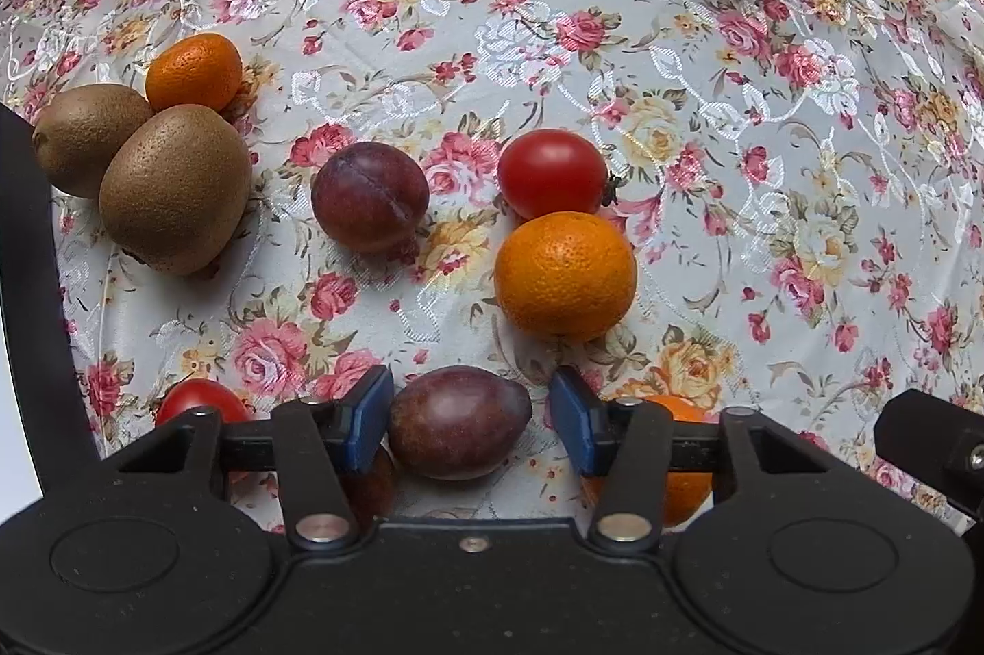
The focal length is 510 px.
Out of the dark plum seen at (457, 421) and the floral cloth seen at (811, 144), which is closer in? The nearer one is the dark plum.
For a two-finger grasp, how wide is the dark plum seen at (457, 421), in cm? About 3.4 centimetres across.
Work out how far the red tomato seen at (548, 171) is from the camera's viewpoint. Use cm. The camera is 14.9 centimetres from the red tomato seen at (548, 171).
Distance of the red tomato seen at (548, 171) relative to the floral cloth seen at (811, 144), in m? Best guess: 0.127 metres.
